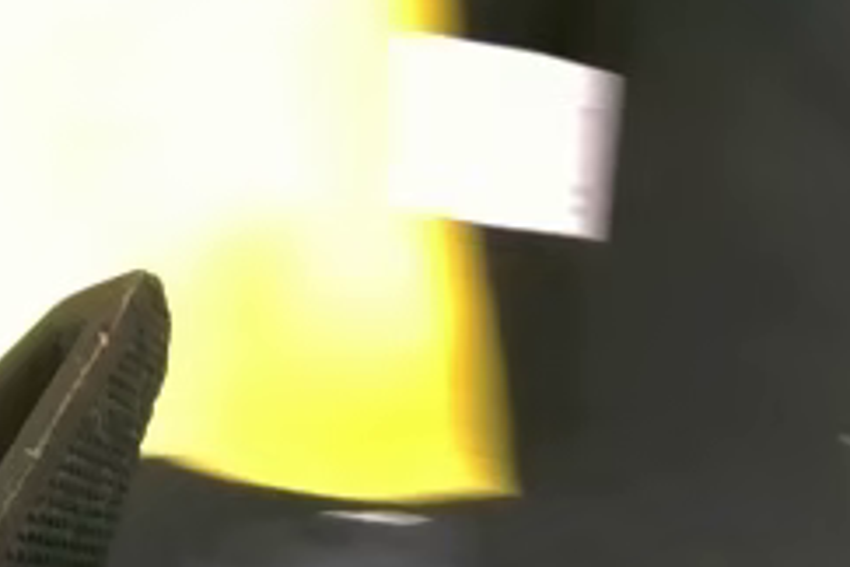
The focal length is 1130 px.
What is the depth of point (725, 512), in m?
0.266
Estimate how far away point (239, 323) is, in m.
0.214
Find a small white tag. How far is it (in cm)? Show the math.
Pixel: (505, 113)
Endpoints: (393, 121), (615, 150)
Size in the image = √((615 − 393)² + (150 − 121)²) = 224 px
True size ≈ 4.4 cm
Depth = focal length × true size ÷ size in the image = 1130 × 4.4 ÷ 224 = 22.2 cm
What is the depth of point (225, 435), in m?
0.223
